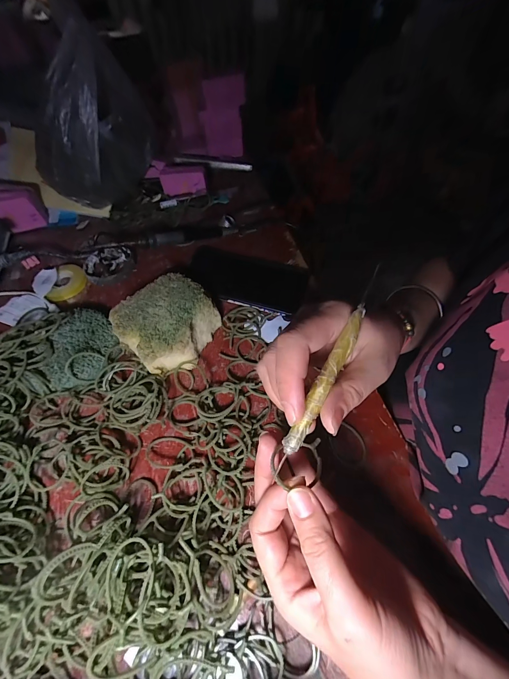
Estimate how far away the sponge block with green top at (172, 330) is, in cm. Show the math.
Edge pixels: (123, 345), (202, 287)
Actual size parallel to the image plane ≈ 11.1 cm
Apparent size = √((202 - 123)² + (345 - 287)²) = 98 px
Focal length ≈ 290 px
Distance = focal length · actual size / apparent size = 290 · 11.1 / 98 = 32.8 cm
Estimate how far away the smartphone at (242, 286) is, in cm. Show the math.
Edge pixels: (189, 265), (306, 295)
Actual size parallel to the image plane ≈ 15.8 cm
Apparent size = √((306 - 189)² + (295 - 265)²) = 121 px
Distance = focal length · actual size / apparent size = 290 · 15.8 / 121 = 37.9 cm
